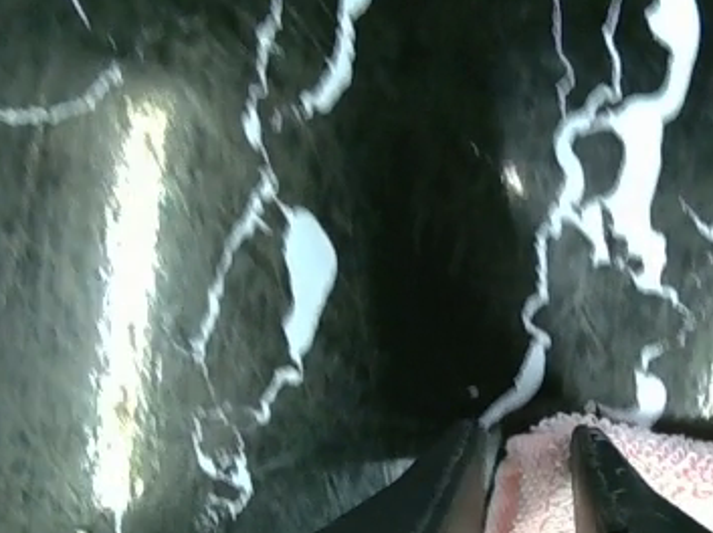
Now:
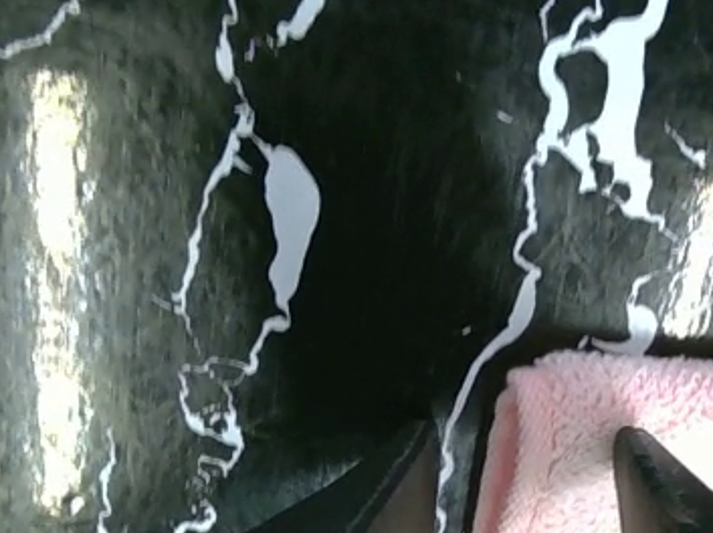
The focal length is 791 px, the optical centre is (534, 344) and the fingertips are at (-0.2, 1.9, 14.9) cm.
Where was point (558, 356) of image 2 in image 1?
[562, 420]
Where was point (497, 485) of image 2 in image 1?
out of view
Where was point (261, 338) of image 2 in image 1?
[274, 388]
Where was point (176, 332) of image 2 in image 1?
[193, 377]
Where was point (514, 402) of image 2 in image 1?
[515, 471]
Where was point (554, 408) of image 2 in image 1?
[553, 475]
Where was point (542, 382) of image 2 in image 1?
[544, 449]
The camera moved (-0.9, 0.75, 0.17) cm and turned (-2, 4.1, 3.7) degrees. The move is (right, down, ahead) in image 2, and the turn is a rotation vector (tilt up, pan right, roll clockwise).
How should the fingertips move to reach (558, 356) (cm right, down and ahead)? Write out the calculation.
Same point in image 1: (562, 420)
Lens distortion: small
With the camera's turn undone = (562, 420) rotated by (2, -4.1, -3.7) degrees = (509, 392)
Shift in x = 509 - 558 = -49 px
Pixels from centre = 509 - 534 = -25 px
Depth = (focal length * move right - pixels from centre * move ahead) / shift = (791 * (-0.9) - (-25) * 0.17) / (-49) = (-711.9 - (-4.25)) / (-49) = -707.65 / (-49) = 14.4 cm
Right of the camera = (x - centre x) * depth / focal length = (558 - 534) * 14.4 / 791 = 0.4 cm
Down from the camera = (y - centre y) * depth / focal length = (356 - 344) * 14.4 / 791 = 0.2 cm
Offset = (right, down, depth) - fingertips = (0.4, 0.2, 14.4) - (-0.2, 1.9, 14.9) = (0.6, -1.7, -0.5) cm
Would the fingertips close on that exact spot? maybe
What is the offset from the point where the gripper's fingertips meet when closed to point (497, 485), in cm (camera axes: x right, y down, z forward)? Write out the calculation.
Same point in image 1: out of view, so can't triangulate
Estimated depth ≈ 15.0 cm
Right of the camera = (x - centre x) * depth / focal length = (497 - 534) * 15.0 / 791 = -0.7 cm
Down from the camera = (y - centre y) * depth / focal length = (485 - 344) * 15.0 / 791 = 2.7 cm
Offset = (right, down, depth) - fingertips = (-0.7, 2.7, 15.0) - (-0.2, 1.9, 14.9) = (-0.5, 0.8, 0.1) cm
Would the fingertips close on that exact spot? yes
